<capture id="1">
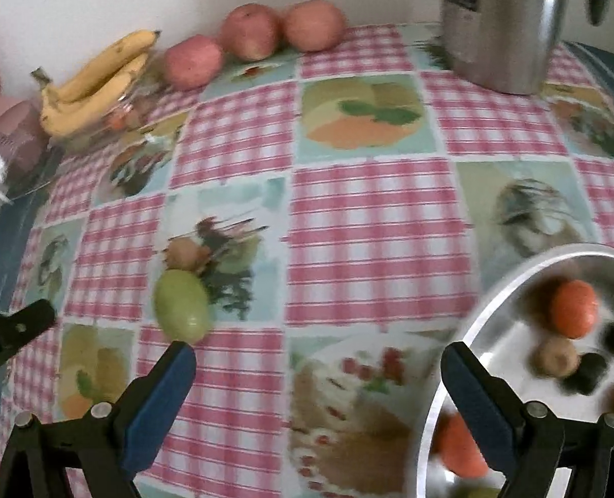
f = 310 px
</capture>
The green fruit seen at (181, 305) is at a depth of 18.0 centimetres.
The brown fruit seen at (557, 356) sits 12.6 centimetres from the camera.
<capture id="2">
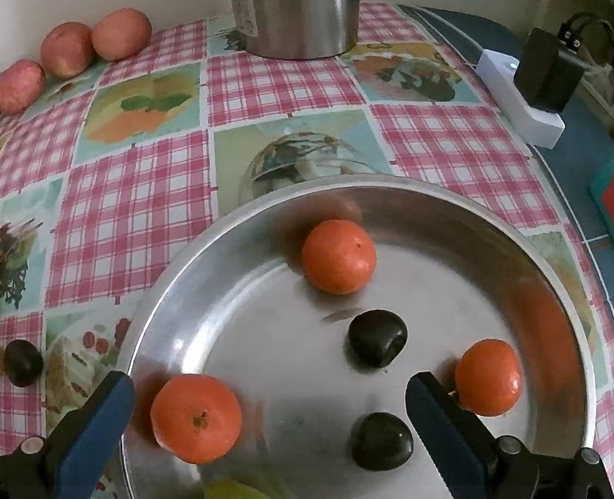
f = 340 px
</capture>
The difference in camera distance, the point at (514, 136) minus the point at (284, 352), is 8.0 centimetres.
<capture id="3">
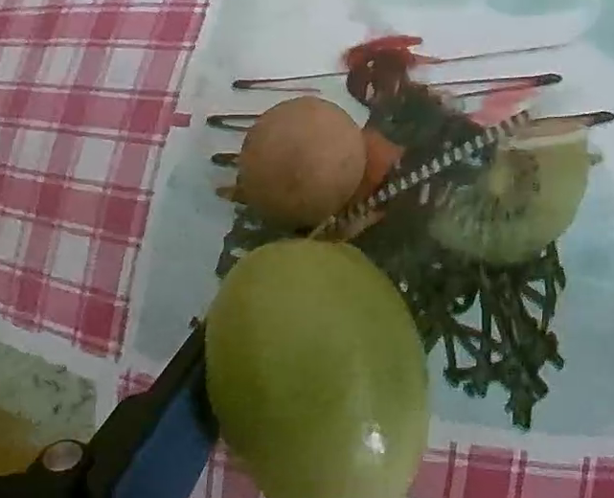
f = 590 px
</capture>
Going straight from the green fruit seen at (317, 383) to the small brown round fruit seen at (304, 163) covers 4.3 centimetres.
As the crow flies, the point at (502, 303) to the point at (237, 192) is 6.4 centimetres.
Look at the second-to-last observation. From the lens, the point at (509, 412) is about 13.8 centimetres away.
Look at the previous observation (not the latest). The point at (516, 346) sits 15.1 centimetres from the camera.
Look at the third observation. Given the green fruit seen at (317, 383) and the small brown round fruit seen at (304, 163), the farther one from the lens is the small brown round fruit.
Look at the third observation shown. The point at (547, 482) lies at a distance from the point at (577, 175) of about 6.6 centimetres.
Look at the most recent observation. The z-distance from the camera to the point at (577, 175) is 11.4 centimetres.
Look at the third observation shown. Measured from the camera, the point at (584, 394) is 10.7 centimetres away.
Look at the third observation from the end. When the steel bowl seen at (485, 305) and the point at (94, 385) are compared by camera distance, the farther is the point at (94, 385).
